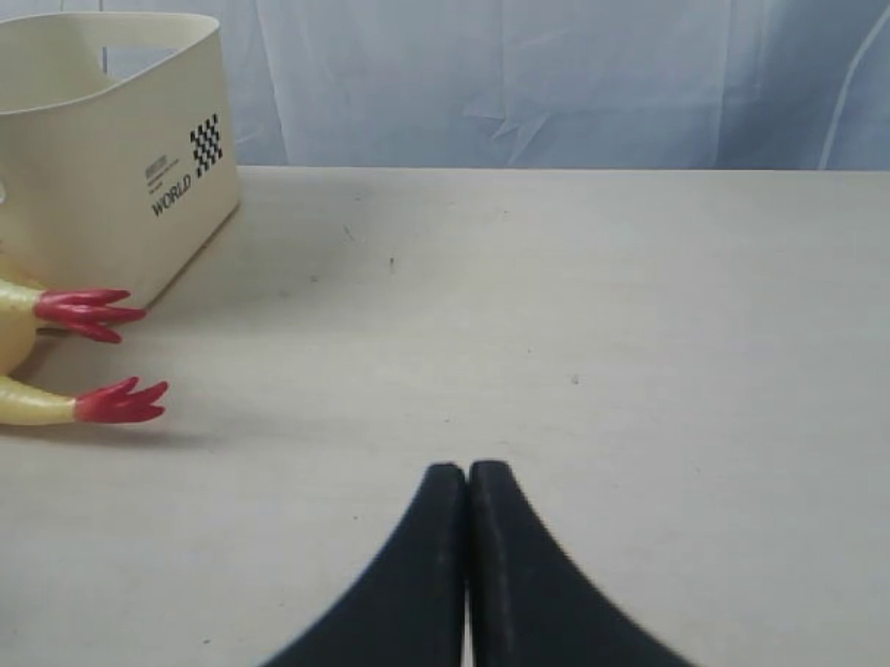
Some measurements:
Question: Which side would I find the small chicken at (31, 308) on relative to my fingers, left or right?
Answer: Compared with the jaws, the small chicken at (31, 308) is off to the left.

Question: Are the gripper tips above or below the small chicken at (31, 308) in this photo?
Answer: The gripper tips appear below the small chicken at (31, 308) in the photo.

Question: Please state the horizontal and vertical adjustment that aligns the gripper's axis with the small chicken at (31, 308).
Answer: The sideways and vertical offset from the gripper's axis to the small chicken at (31, 308) is 20.8 cm left and 4.3 cm down.

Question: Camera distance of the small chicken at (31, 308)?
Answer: The camera sees the small chicken at (31, 308) at a depth of 35.0 cm.

